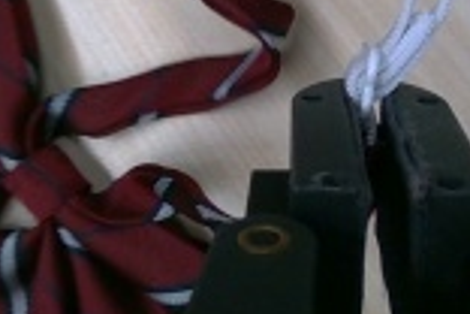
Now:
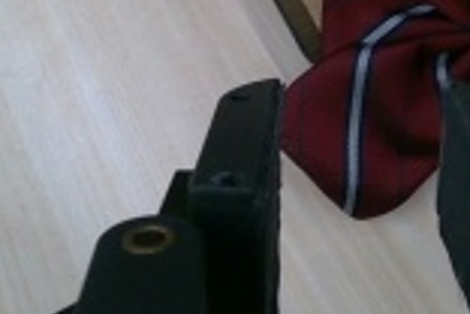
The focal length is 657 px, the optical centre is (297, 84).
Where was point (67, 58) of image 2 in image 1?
out of view
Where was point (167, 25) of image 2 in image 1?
out of view
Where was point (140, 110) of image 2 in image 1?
out of view
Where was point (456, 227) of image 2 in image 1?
on the gripper
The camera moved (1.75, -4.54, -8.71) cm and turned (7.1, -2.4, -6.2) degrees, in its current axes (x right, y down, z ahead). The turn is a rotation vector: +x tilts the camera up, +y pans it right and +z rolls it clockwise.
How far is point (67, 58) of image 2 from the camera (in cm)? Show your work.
Match in image 1: out of view, so can't triangulate
Depth ≈ 28.6 cm
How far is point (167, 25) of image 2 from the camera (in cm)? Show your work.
Match in image 1: out of view, so can't triangulate
Depth ≈ 28.4 cm
